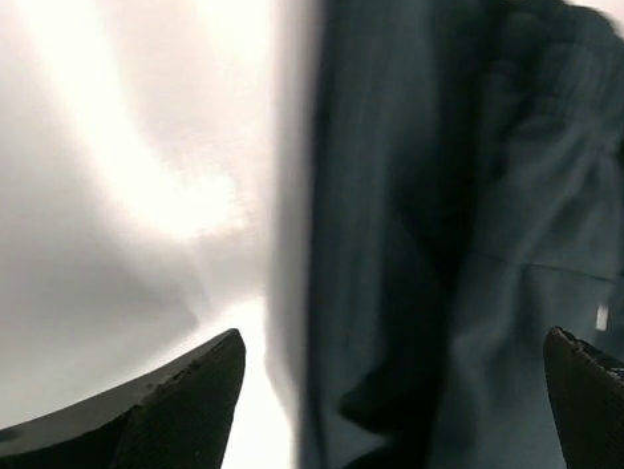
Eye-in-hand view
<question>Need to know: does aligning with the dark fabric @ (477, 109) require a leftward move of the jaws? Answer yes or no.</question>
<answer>No</answer>
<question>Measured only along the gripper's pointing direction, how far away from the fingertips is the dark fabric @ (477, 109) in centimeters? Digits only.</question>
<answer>8.6</answer>
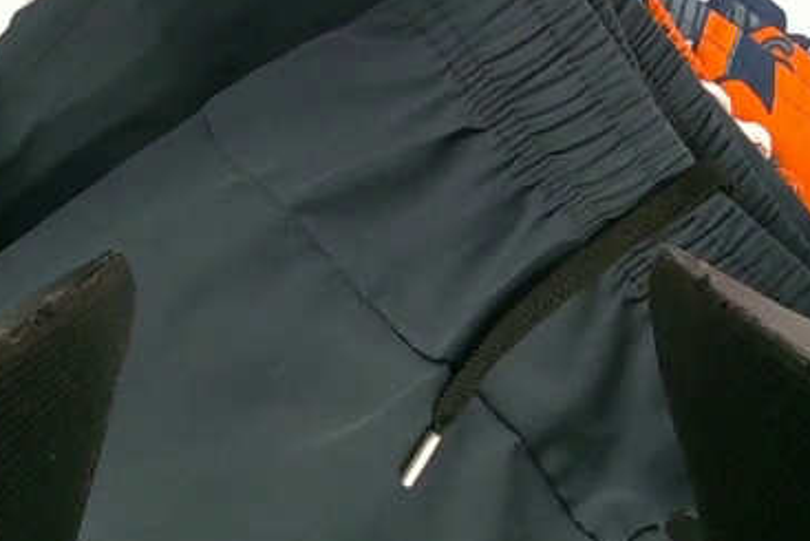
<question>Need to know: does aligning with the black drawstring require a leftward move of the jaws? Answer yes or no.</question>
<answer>No</answer>
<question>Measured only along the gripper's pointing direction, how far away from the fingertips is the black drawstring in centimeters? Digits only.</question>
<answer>5.2</answer>
